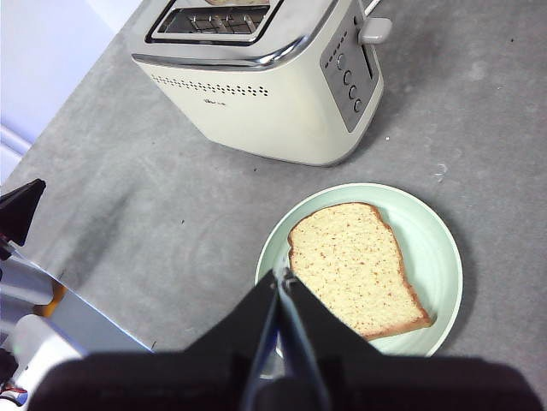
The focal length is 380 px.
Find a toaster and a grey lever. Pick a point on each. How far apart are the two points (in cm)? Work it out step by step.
Toaster: at (276, 79), depth ≈ 34.3 cm
Grey lever: at (374, 30), depth ≈ 37.1 cm
Gap in the image plane ≈ 10.9 cm
Depth gap = 37.1 - 34.3 = 2.8 cm
Total distance = √(gap in the image plane² + depth gap²) = √(10.9² + 2.8²) = 11.3 cm
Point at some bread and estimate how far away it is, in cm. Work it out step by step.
Location: (344, 254)
Opposite edges: (324, 208), (379, 337)
Size in pixels = √((379 - 324)² + (337 - 208)²) = 140 px
Physical size ≈ 14.6 cm
Depth = focal length × physical size / size in pixels = 380 × 14.6 / 140 = 39.6 cm
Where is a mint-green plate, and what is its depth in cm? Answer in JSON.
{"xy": [424, 239], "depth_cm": 38.2}
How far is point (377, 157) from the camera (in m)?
0.456
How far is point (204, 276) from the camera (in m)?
0.470
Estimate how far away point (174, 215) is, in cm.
54.0
